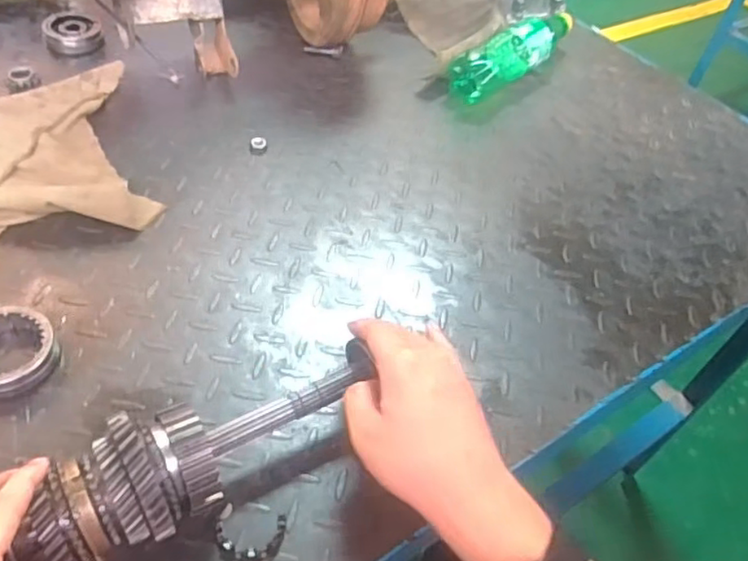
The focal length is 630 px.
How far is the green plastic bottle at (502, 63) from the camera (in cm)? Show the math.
Edge pixels: (450, 91), (572, 17)
Physical size ≈ 18.7 cm
Size in pixels = √((572 - 450)² + (91 - 17)²) = 143 px
Distance = focal length × physical size / size in pixels = 630 × 18.7 / 143 = 82.4 cm
